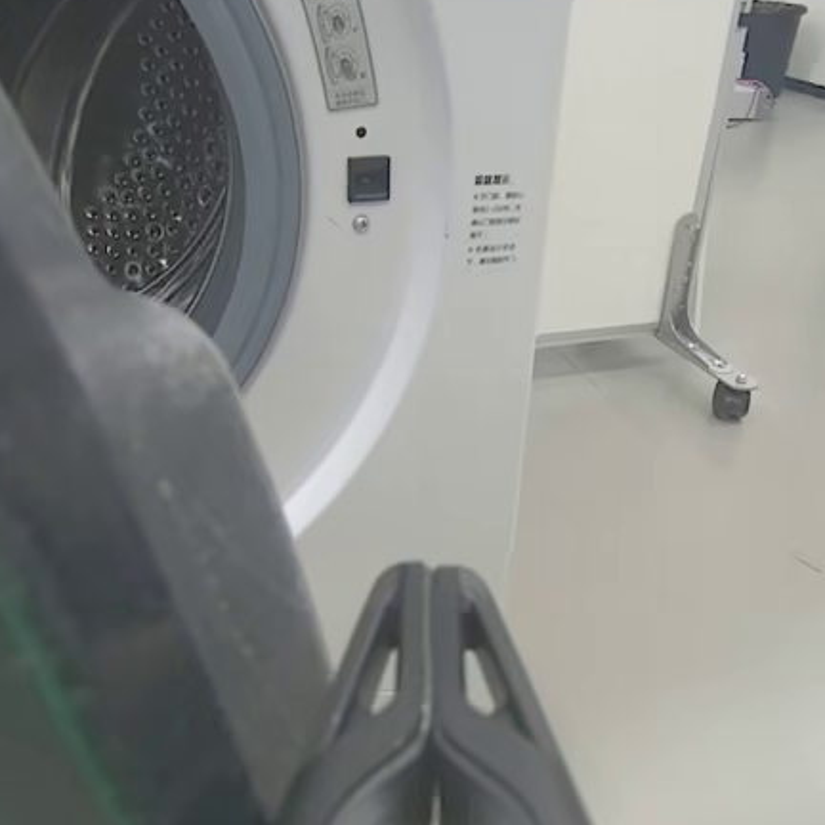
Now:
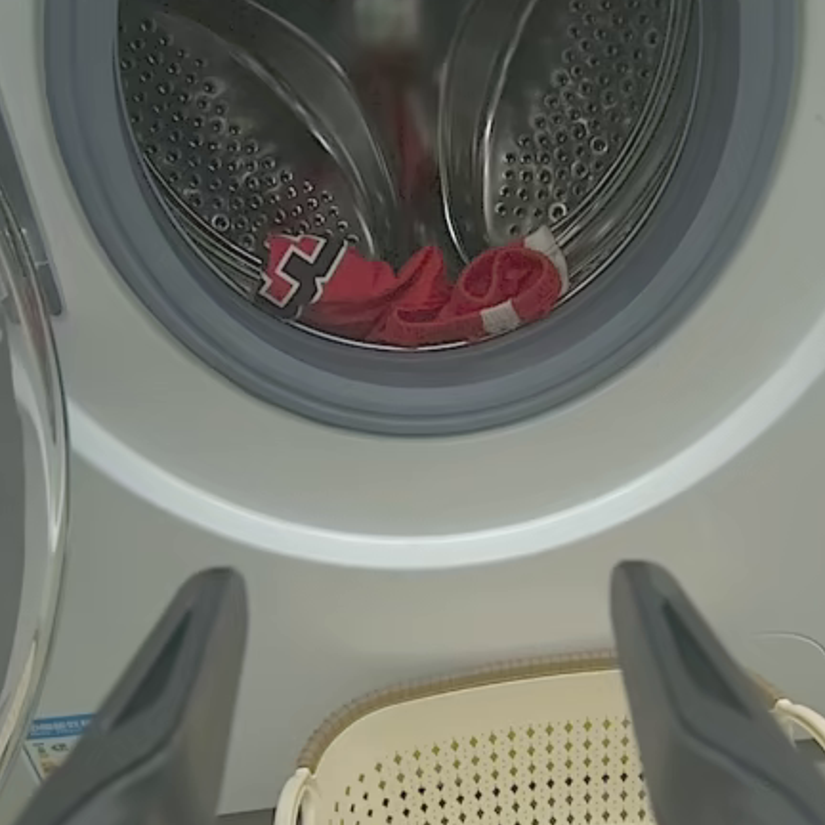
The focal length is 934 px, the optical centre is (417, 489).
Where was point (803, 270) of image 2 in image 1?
[337, 360]
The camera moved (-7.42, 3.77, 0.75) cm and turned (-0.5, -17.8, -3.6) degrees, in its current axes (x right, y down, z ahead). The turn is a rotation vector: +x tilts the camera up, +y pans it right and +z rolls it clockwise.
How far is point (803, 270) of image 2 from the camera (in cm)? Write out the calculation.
Match in image 1: (337, 360)
Lens distortion: small
Without the rotation = (337, 360) rotated by (0.5, 17.8, 3.6) degrees = (640, 353)
Disparity in x = 640 - 803 = -163 px
Pixels from centre = 640 - 417 = 223 px
Depth = (focal length * move right - pixels from centre * move ahead) / disparity = (934 * (-7.42) - 223 * 0.75) / (-163) = (-6930.28 - 167.25) / (-163) = -7097.53 / (-163) = 43.5 cm
